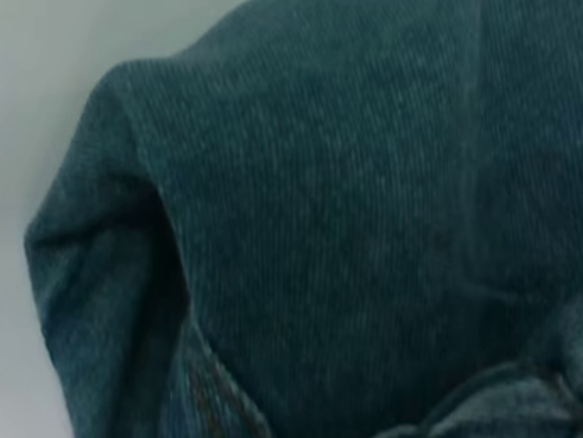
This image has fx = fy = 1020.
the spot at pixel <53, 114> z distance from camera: 17.7 centimetres.
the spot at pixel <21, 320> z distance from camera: 17.1 centimetres.
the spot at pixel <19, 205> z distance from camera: 17.3 centimetres.
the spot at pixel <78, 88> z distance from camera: 17.9 centimetres.
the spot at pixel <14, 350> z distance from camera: 17.0 centimetres.
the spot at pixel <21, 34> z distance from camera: 17.5 centimetres.
